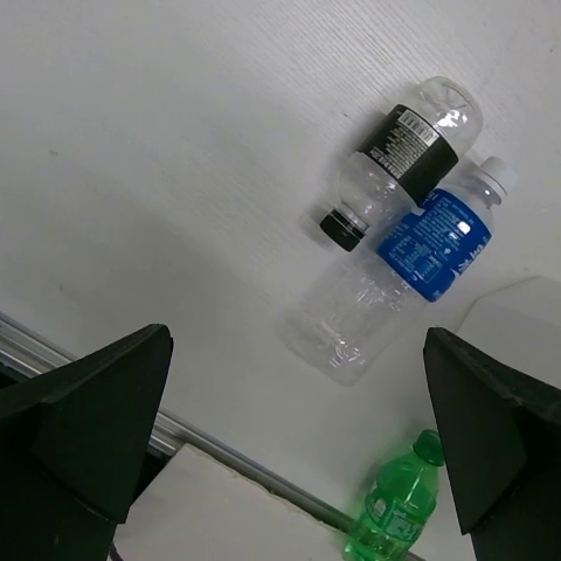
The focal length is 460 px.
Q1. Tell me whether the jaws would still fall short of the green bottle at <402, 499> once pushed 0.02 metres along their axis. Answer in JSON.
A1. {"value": true}

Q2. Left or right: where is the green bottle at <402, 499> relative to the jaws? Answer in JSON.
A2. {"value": "right"}

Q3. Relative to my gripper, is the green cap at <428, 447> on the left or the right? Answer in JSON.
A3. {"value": "right"}

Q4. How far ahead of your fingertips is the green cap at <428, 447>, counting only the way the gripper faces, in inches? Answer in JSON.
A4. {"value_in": 2.8}

